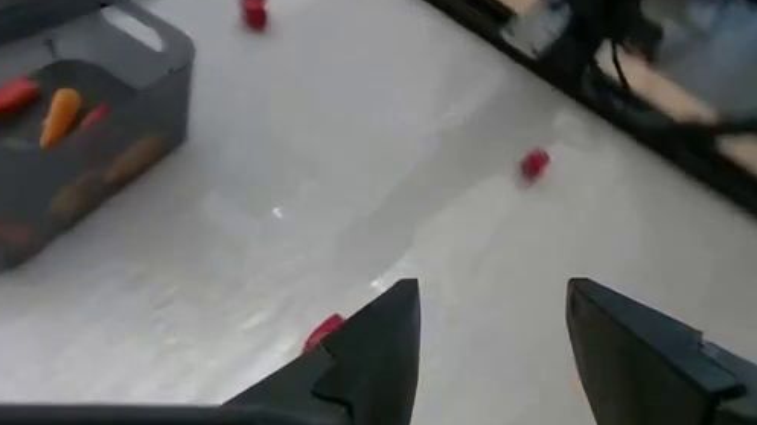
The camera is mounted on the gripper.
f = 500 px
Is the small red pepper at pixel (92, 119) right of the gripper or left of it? left
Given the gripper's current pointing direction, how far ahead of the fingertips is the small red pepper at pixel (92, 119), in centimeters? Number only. 19
